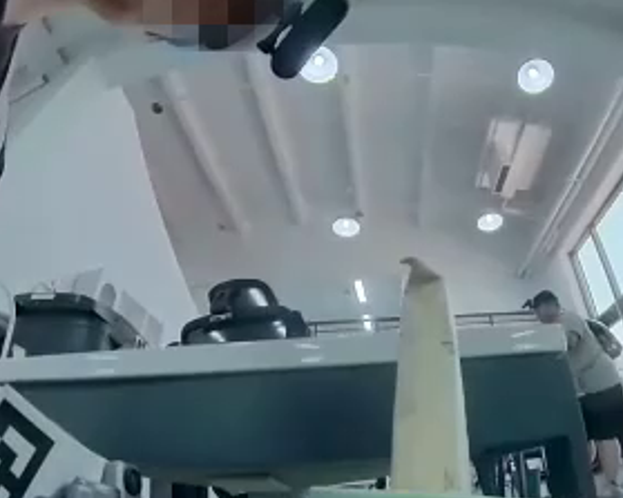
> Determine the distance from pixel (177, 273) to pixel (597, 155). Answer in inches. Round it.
About 241 inches
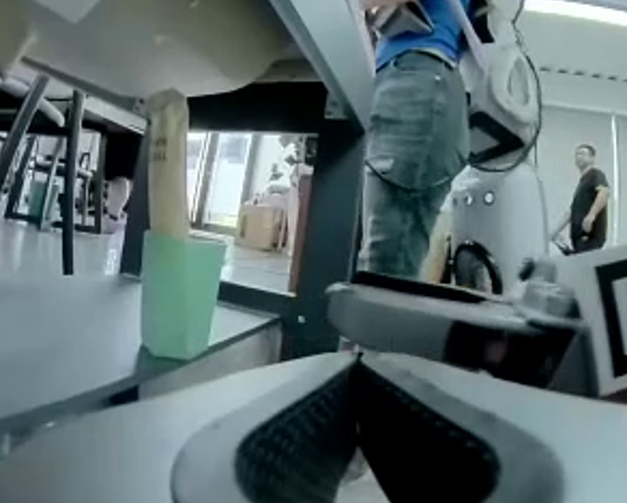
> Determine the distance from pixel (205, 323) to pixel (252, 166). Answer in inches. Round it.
About 183 inches
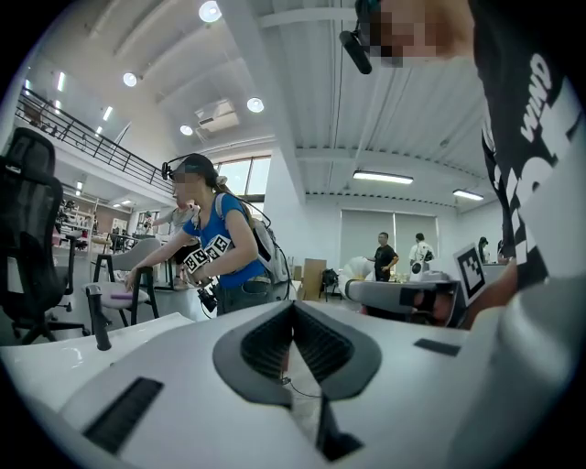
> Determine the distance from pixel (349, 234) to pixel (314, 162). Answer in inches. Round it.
About 89 inches
